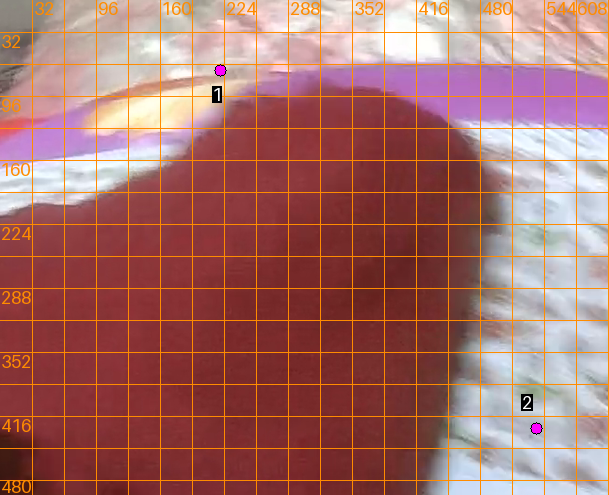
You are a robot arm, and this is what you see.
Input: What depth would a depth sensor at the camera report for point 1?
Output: 84.3cm.
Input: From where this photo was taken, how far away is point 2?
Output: 20.1cm.
